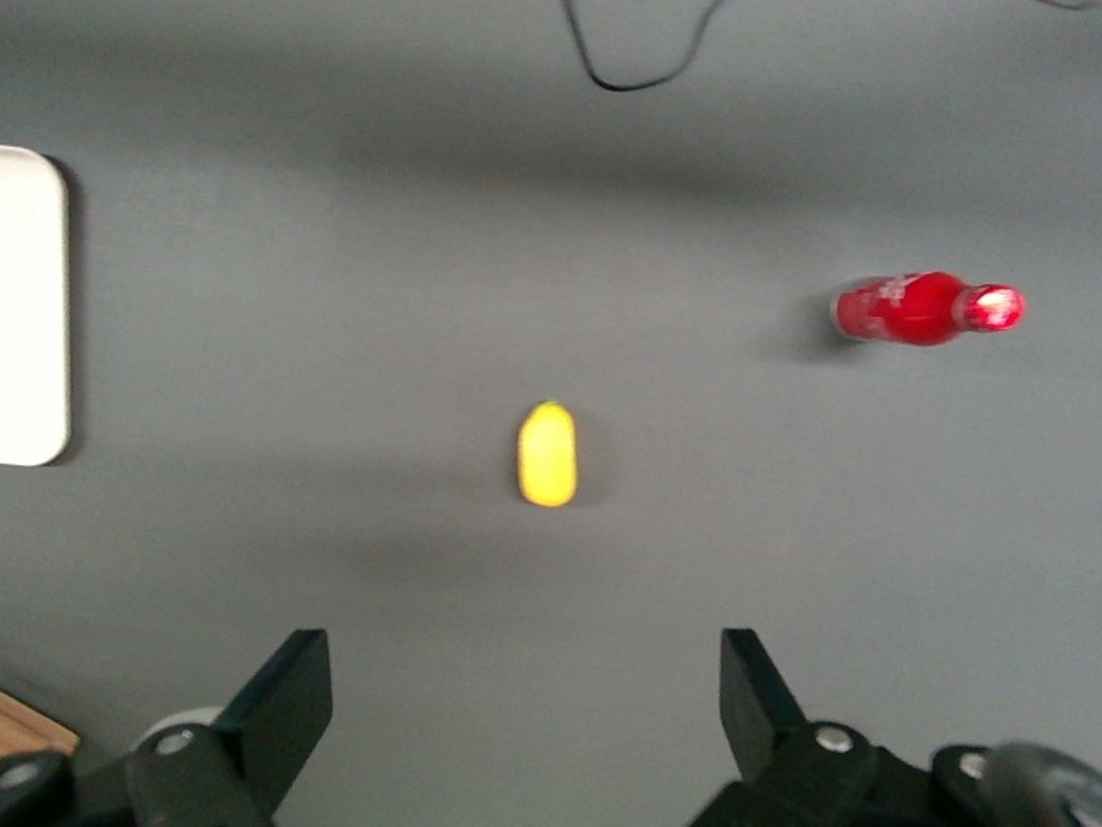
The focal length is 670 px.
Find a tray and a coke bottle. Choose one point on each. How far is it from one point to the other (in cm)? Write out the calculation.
Tray: at (33, 307), depth ≈ 55.9 cm
Coke bottle: at (920, 307), depth ≈ 43.4 cm
Difference in the image plane ≈ 68.6 cm
Depth difference = 55.9 − 43.4 = 12.5 cm
Total distance = √(difference in the image plane² + depth difference²) = √(68.6² + 12.5²) = 69.7 cm
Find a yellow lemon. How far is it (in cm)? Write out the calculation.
Location: (546, 455)
Edges: (547, 402), (547, 507)
Size in the image = 507 − 402 = 105 px
True size ≈ 8.6 cm
Depth = focal length × true size ÷ size in the image = 670 × 8.6 ÷ 105 = 54.9 cm
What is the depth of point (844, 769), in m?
0.088
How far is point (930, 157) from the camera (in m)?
0.541
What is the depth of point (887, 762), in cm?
9.7
